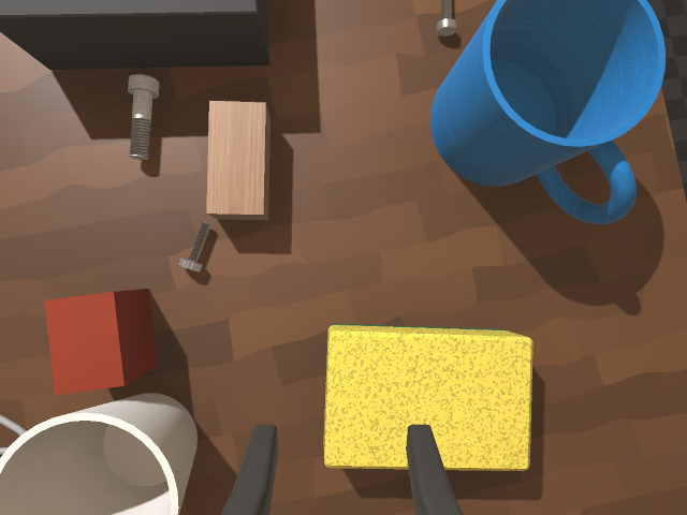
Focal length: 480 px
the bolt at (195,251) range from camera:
260mm.
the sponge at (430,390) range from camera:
236mm.
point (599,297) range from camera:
280mm.
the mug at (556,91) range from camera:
271mm.
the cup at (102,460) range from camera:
255mm.
